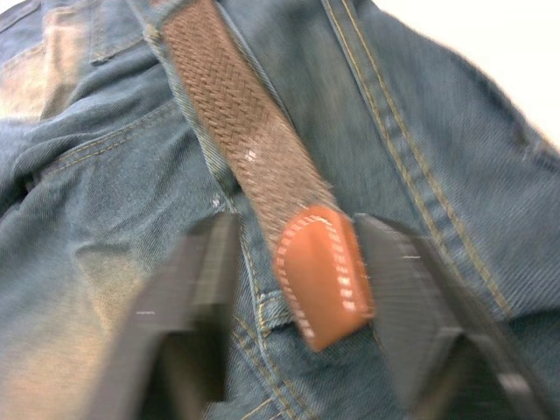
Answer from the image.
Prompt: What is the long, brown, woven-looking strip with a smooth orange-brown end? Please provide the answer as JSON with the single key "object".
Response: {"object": "belt"}

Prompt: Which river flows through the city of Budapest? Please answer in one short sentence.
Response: The Danube flows through Budapest.

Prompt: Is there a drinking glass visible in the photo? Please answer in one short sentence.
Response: No, there is no drinking glass visible in the photo.

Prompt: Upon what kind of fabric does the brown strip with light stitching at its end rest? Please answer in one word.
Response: Denim

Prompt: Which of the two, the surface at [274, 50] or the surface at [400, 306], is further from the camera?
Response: The surface at [274, 50]

